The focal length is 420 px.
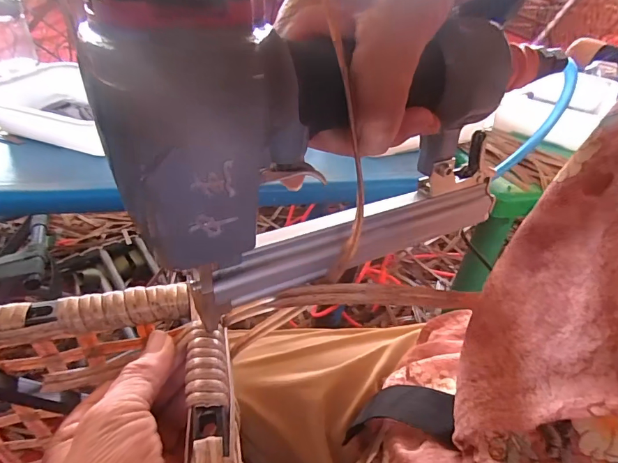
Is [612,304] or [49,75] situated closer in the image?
[612,304]

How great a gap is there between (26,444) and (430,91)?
1.339 ft

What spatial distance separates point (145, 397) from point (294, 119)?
6.02 inches

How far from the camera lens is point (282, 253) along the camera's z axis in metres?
0.222

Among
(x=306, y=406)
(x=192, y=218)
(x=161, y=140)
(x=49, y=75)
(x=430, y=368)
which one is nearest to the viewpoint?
(x=161, y=140)

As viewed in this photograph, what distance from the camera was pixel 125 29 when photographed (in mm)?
118

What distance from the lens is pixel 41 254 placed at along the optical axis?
77.4 cm

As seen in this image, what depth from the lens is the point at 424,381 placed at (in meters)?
0.328

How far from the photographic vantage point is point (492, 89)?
0.217 m

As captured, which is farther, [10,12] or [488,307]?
[10,12]

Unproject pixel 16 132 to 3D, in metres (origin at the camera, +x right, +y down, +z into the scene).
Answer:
(-0.474, -0.161, 0.675)

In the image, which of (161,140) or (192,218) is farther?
(192,218)

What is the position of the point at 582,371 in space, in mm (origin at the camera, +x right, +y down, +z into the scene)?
(106, 54, 162)

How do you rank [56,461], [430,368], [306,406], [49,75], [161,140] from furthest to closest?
1. [49,75]
2. [306,406]
3. [430,368]
4. [56,461]
5. [161,140]

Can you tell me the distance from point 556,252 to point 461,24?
0.122 metres

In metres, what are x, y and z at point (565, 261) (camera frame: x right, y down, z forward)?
(0.123, 0.014, 0.200)

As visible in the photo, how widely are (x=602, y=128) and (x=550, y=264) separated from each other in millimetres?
71

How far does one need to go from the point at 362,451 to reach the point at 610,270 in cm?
27.7

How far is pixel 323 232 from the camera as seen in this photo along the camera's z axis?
23.4cm

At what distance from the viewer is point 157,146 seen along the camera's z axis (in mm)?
137

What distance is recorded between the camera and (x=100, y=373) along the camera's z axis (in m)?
0.240

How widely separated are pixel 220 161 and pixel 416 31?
0.100 metres

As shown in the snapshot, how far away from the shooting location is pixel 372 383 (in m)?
0.386
